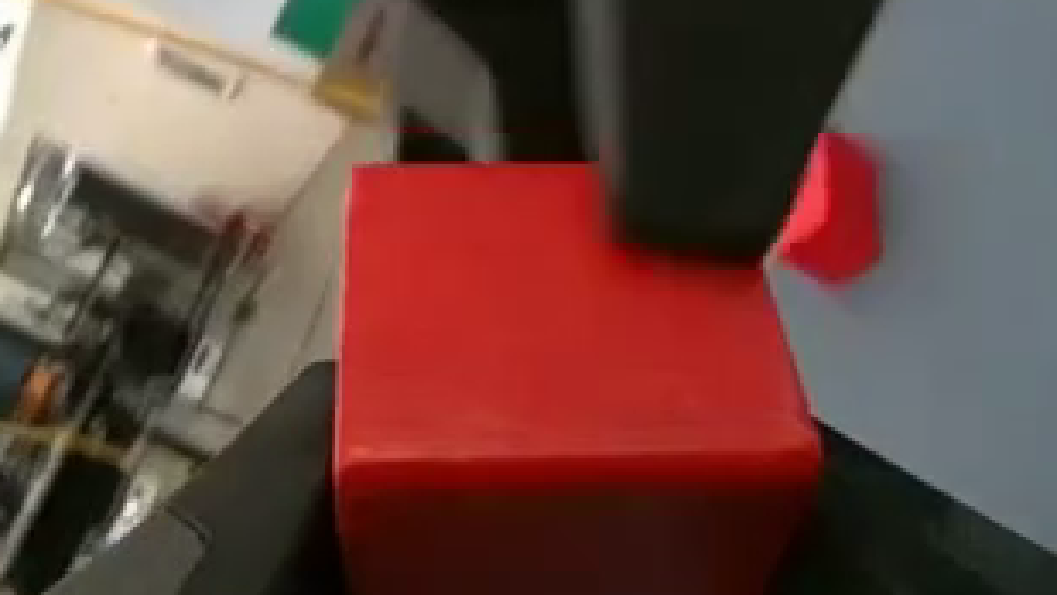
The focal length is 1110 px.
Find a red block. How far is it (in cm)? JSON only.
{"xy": [555, 408], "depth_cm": 7.3}
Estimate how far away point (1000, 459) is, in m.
0.334
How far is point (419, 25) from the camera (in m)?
0.156
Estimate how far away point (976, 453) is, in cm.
34.4
